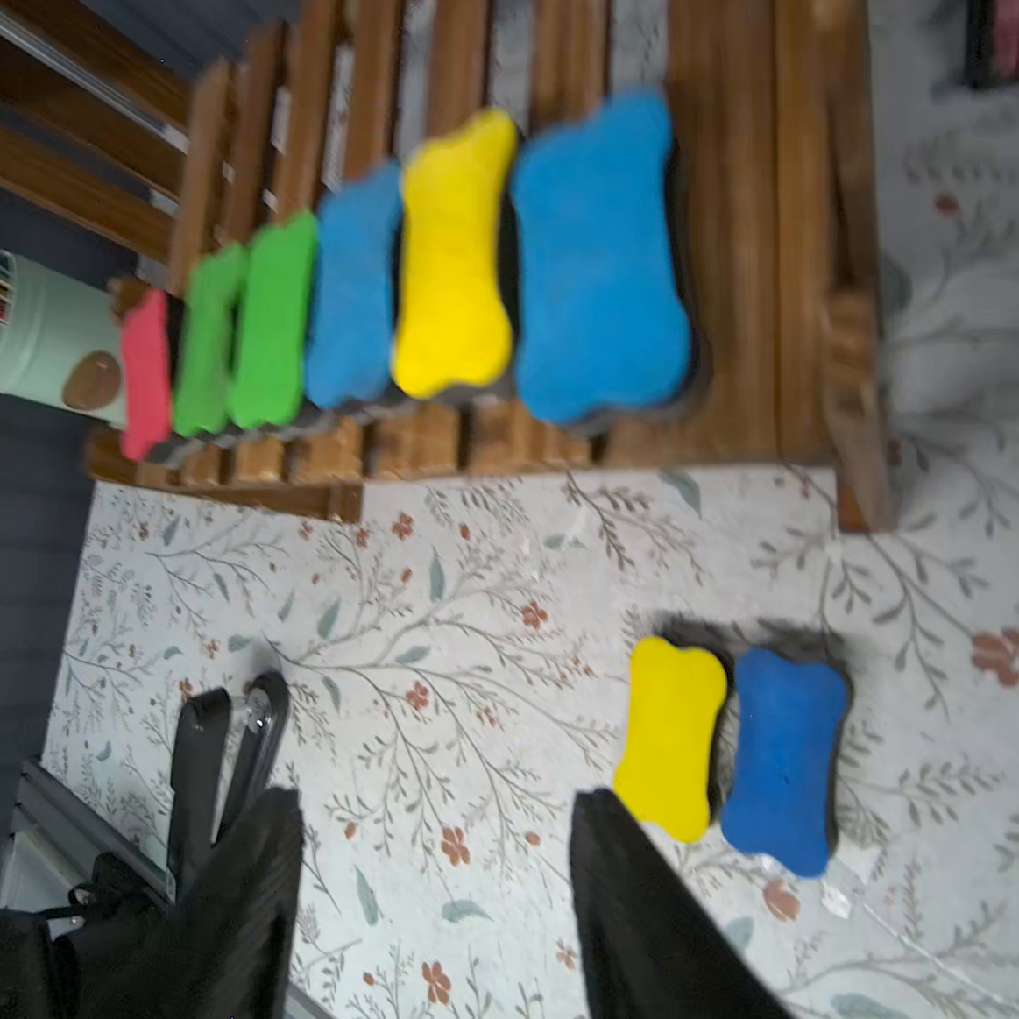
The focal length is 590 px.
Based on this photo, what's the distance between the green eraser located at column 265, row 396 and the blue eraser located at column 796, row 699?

~9 in

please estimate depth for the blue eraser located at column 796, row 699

~9 in

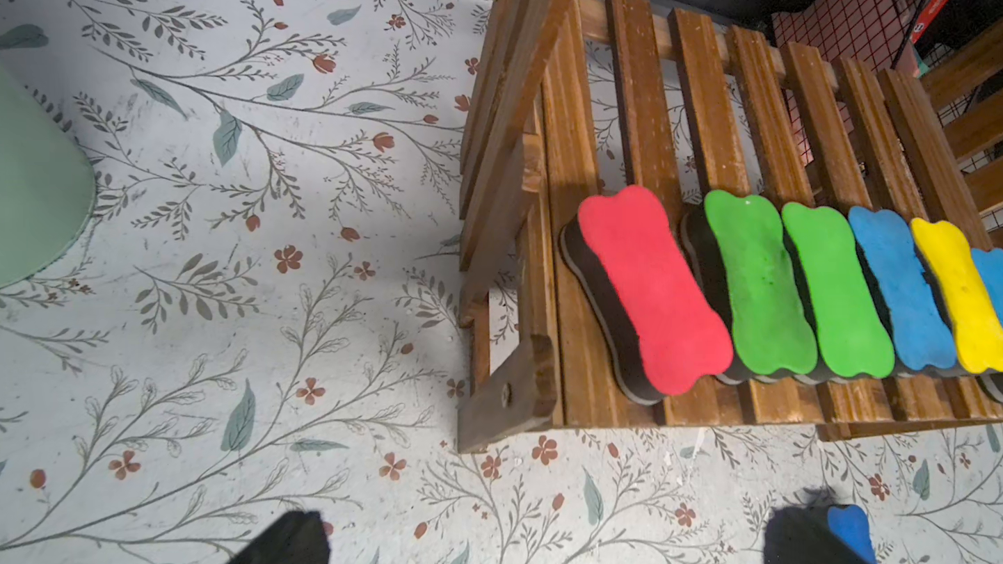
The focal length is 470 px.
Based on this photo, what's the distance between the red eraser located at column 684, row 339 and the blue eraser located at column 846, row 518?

~11 in

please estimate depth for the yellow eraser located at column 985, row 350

~8 in

